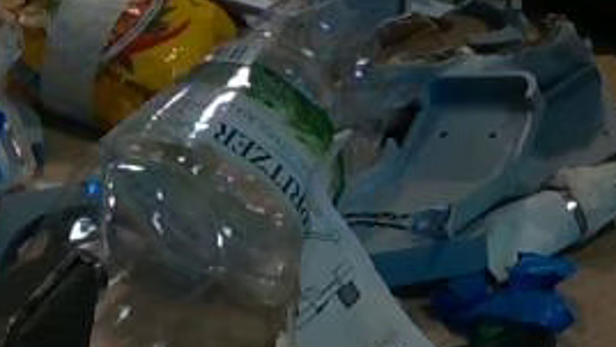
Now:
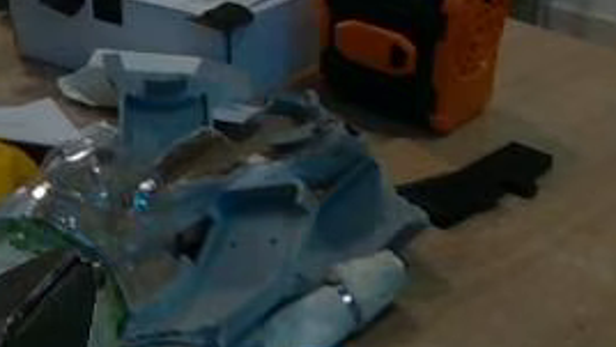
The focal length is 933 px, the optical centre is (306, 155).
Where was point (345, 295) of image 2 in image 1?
[570, 202]
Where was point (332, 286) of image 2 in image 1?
[555, 191]
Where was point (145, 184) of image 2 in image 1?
[361, 57]
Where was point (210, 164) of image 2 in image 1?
[420, 48]
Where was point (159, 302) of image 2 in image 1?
[364, 183]
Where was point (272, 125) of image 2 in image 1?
[466, 26]
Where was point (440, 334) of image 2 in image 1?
out of view
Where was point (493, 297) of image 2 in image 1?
out of view
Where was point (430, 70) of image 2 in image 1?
out of view
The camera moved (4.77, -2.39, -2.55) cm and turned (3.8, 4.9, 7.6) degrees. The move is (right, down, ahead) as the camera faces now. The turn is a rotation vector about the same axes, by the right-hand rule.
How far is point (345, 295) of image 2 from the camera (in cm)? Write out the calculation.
Match in image 1: (570, 202)
Lens distortion: small
Corrected for the turn = (570, 202) rotated by (-3.8, -4.9, -7.6) degrees = (495, 233)
Parallax in x = 495 - 345 = 150 px
Pixels from centre = 495 - 306 = 189 px
Depth = (focal length · move right - pixels from centre · move ahead) / parallax = (933 · 4.77 - 189 · (-2.55)) / 150 = (4450.41 - (-481.95)) / 150 = 4932.36 / 150 = 32.9 cm
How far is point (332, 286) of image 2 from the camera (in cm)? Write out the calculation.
Match in image 1: (555, 191)
Lens distortion: small
Corrected for the turn = (555, 191) rotated by (-3.8, -4.9, -7.6) degrees = (479, 224)
Parallax in x = 479 - 332 = 147 px
Pixels from centre = 479 - 306 = 173 px
Depth = (focal length · move right - pixels from centre · move ahead) / parallax = (933 · 4.77 - 173 · (-2.55)) / 147 = (4450.41 - (-441.15)) / 147 = 4891.56 / 147 = 33.3 cm
